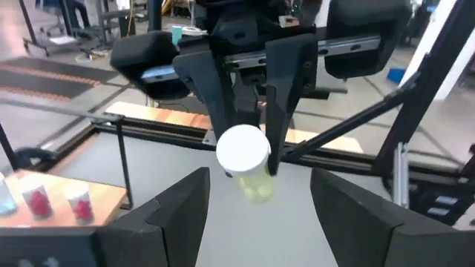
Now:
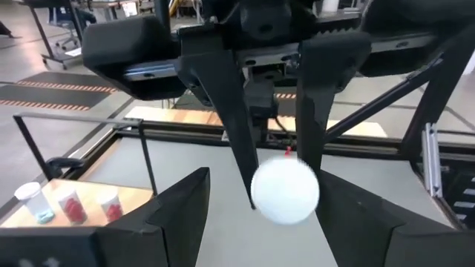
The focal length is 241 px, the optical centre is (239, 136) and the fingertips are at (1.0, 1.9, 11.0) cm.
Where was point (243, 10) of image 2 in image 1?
[221, 22]
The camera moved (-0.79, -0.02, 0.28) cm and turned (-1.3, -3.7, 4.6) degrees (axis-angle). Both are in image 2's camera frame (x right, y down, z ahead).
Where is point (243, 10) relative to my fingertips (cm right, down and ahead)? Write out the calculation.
In image 1: (221, 22)
Lens distortion: small
With the camera's turn undone = (221, 22) rotated by (1.3, 3.7, -4.6) degrees = (227, 17)
Disparity in x = 227 - 243 = -16 px
Pixels from centre = 227 - 239 = -12 px
Depth = (focal length * move right - pixels from centre * move ahead) / disparity = (241 * (-0.79) - (-12) * 0.28) / (-16) = (-190.39 - (-3.36)) / (-16) = -187.03 / (-16) = 11.7 cm
Right of the camera = (x - centre x) * depth / focal length = (243 - 239) * 11.7 / 241 = 0.2 cm
Down from the camera = (y - centre y) * depth / focal length = (10 - 136) * 11.7 / 241 = -6.1 cm
From the fingertips = (right, down, depth) - fingertips = (0.2, -6.1, 11.7) - (1.0, 1.9, 11.0) = (-0.8, -8.0, 0.7) cm
Between the fingers? no
